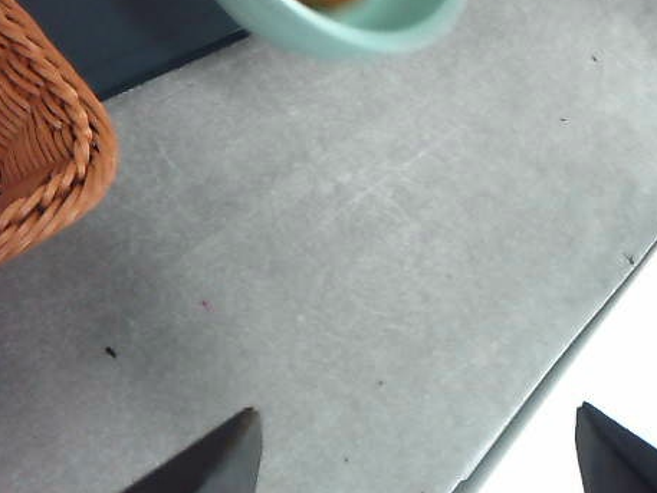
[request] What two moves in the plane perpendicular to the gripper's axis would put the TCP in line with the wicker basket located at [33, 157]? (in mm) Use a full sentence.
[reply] Lining the jaws up with the wicker basket located at [33, 157] requires a translation of 147 mm left and 23 mm up.
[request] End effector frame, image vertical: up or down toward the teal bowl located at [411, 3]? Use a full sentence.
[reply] In the wrist camera image, pointing straight at the teal bowl requires the gripper to move up.
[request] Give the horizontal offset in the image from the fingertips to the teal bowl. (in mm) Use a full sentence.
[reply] The left/right displacement of the teal bowl relative to the tool tip is 5 mm left.
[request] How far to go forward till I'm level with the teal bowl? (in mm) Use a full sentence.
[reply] The remaining forward travel before the fingers are even with the teal bowl is 239 mm.
